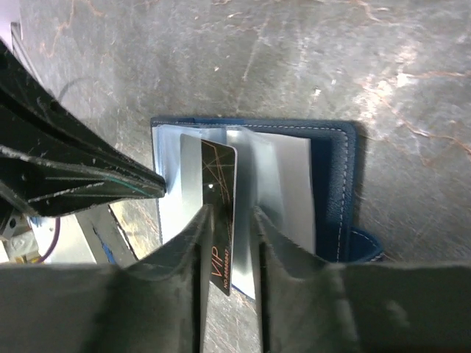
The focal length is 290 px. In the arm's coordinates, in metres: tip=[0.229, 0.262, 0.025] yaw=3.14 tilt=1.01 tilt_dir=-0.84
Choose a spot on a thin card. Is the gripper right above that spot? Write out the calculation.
Thin card: pixel (218, 157)
Going straight down, the gripper lands at: (235, 210)
Gap right in the picture ≈ -0.011 m
Gap up in the picture ≈ 0.027 m
Picture right, in the arm's axes = (cos(yaw), sin(yaw)) = (cos(3.14), sin(3.14)) = (-1.000, 0.002)
Picture up, in the arm's axes = (-sin(yaw), cos(yaw)) = (-0.002, -1.000)
Move = gap right × picture right + gap up × picture up = -0.011 × (-1.000, 0.002) + 0.027 × (-0.002, -1.000) = (0.011, -0.027) m
Target = tip + move = (0.229, 0.262) + (0.011, -0.027) = (0.240, 0.235) m
Distance to move = √(0.011² + (-0.027)²) = 0.029 m
Lined up (within 0.02 m)? 0.029 ≥ 0.02, so no
